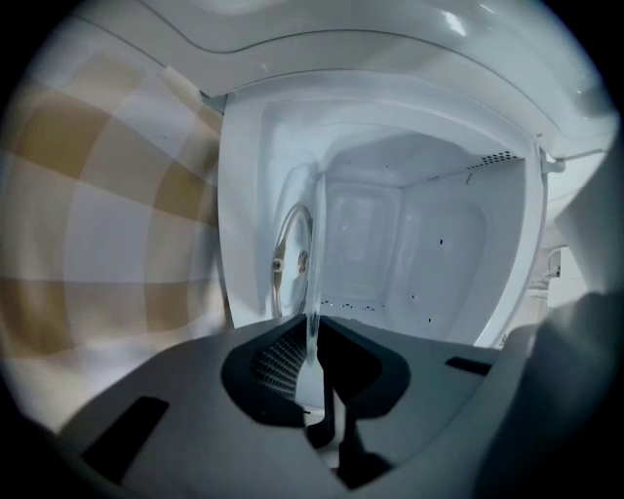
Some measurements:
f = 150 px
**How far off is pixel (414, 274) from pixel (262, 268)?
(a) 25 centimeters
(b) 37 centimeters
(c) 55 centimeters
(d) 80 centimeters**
a

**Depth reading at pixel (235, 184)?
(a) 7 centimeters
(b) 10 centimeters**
a

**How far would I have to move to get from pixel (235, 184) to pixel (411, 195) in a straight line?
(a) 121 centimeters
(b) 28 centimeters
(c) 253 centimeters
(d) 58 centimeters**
b

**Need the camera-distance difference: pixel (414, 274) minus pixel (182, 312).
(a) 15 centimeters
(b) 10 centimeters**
a

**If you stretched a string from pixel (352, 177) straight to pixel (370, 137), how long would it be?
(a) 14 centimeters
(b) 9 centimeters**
a

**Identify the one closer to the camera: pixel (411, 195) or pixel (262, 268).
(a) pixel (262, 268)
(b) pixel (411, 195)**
a

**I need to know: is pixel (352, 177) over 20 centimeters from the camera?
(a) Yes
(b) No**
a

